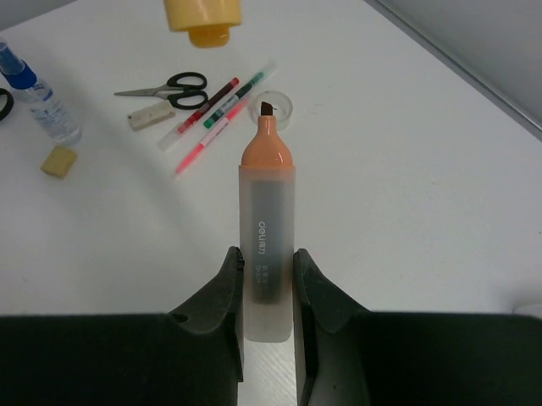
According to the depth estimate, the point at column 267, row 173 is 4.9 in from the camera.
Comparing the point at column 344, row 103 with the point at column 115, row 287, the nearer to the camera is the point at column 115, row 287.
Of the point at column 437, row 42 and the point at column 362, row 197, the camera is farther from the point at column 437, row 42.
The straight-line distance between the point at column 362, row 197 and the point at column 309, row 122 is 4.7 in.
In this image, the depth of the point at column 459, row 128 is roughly 18.0 in.
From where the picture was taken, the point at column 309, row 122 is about 17.1 in away.
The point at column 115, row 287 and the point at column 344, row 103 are 14.0 in apart.
